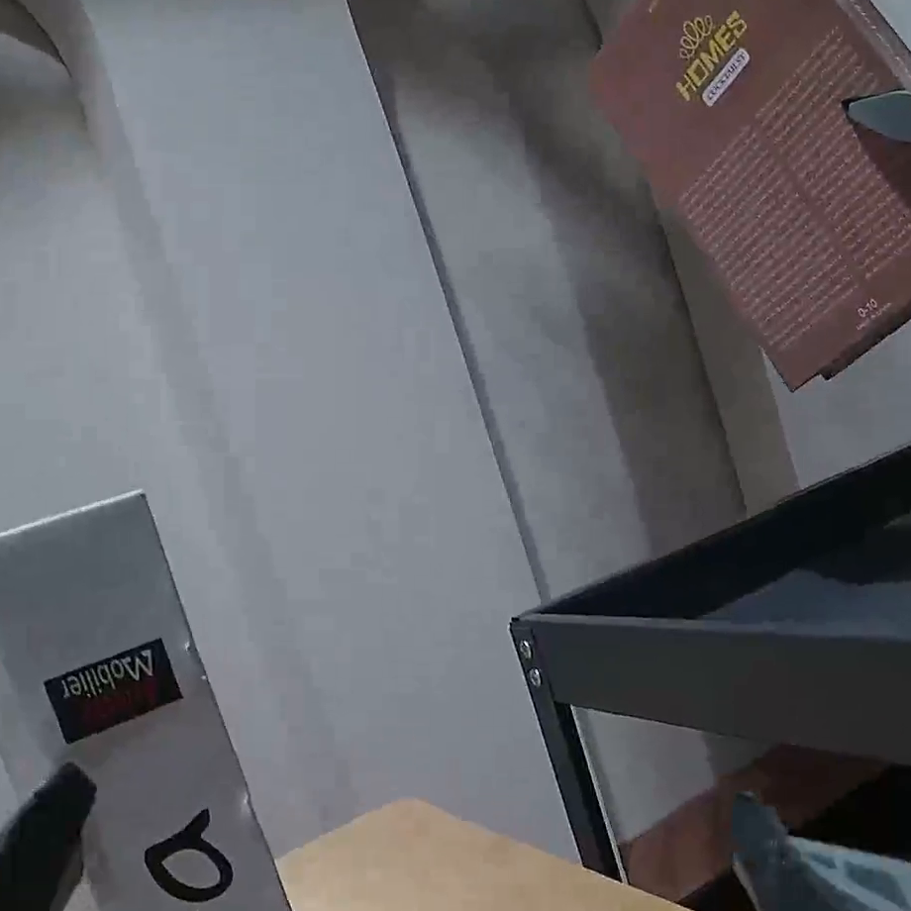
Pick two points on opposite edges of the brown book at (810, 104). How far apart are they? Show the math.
Actual size ≈ 17.6 cm
Edges: (666, 204), (901, 42)
Size in pixels = √((901 − 666)² + (204 − 42)²) = 285 px
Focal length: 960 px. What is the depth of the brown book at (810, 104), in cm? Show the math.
Distance = focal length × actual size ÷ size in pixels = 960 × 17.6 ÷ 285 = 59.3 cm
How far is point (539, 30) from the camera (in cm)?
218.2
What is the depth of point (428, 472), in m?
1.775
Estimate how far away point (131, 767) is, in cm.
20.3
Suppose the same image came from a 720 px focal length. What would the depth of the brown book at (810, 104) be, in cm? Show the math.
Distance = focal length × actual size ÷ size in pixels = 720 × 17.6 ÷ 285 = 44.5 cm
